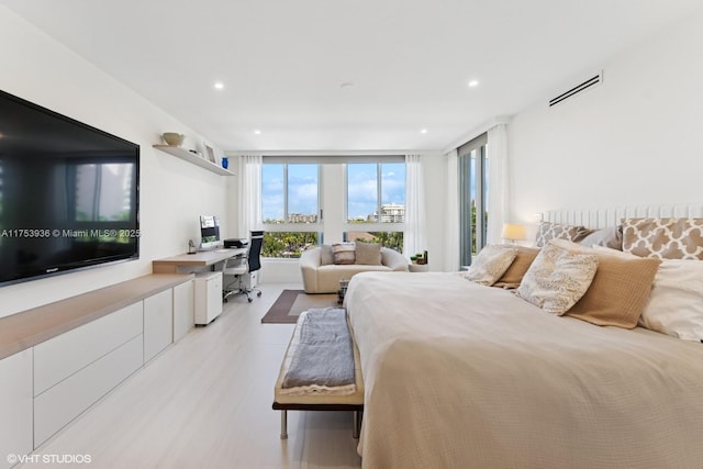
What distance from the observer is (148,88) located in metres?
3.11

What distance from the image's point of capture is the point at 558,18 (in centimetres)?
206

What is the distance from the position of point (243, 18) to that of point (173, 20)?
489mm

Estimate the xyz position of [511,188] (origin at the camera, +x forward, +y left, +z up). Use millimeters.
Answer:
(4090, -2197, 634)

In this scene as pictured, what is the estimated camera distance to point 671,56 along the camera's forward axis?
85.5 inches

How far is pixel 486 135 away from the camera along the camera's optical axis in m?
4.75

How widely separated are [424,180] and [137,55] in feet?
16.3

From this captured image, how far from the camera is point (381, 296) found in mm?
2092

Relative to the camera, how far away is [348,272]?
16.3 feet

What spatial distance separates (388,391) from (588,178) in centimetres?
300

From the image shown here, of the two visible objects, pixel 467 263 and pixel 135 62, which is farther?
pixel 467 263

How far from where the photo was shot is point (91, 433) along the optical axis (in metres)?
1.71

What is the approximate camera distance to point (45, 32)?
2.16 m

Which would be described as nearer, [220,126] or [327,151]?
[220,126]

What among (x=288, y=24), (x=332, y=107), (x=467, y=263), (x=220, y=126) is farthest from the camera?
(x=467, y=263)

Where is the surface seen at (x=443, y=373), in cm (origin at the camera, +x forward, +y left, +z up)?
(112, -35, -53)

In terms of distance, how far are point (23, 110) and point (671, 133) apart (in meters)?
4.39

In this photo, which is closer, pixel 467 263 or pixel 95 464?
pixel 95 464

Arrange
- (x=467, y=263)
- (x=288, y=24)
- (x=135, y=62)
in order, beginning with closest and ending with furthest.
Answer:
(x=288, y=24)
(x=135, y=62)
(x=467, y=263)

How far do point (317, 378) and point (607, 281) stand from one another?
1689mm

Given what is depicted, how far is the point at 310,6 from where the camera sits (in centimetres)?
195

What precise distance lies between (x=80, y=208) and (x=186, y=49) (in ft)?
4.91

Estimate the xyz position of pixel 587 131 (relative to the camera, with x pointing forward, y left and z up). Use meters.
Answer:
(2.89, -2.29, 1.00)
